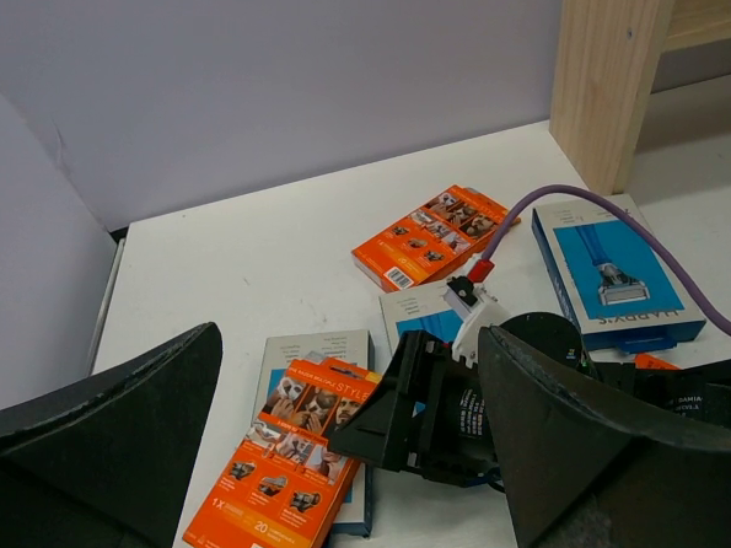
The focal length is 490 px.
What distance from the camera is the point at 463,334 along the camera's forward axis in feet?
1.155

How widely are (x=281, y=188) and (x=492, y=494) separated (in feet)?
1.728

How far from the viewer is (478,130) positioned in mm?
747

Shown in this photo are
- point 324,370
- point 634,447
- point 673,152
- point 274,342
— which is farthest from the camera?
point 673,152

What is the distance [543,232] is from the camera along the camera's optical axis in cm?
55.5

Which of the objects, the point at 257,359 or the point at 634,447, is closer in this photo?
the point at 634,447

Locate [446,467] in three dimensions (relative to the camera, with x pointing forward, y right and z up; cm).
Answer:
(32.8, 5.6, -13.2)

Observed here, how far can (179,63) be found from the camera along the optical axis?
604 millimetres

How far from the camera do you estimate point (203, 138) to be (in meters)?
0.684

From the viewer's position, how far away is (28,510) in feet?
0.218

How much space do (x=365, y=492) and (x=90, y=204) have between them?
1.987 feet

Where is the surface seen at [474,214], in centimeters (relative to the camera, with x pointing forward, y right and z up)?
(60.2, 13.6, 7.4)

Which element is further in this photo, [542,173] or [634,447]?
[542,173]

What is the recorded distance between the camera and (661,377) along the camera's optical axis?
0.892ft

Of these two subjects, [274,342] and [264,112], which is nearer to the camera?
[274,342]

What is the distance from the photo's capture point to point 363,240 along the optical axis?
0.644 m

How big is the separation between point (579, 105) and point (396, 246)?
297 mm

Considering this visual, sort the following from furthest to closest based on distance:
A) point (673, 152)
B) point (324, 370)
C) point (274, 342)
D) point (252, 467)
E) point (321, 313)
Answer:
point (673, 152)
point (321, 313)
point (274, 342)
point (324, 370)
point (252, 467)

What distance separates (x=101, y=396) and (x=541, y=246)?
21.58 inches

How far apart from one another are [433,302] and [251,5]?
40.9 centimetres

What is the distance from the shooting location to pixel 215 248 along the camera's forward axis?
0.687m

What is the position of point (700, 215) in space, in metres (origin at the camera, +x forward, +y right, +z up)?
(0.567, 0.399, 0.069)

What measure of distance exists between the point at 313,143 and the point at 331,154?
33mm
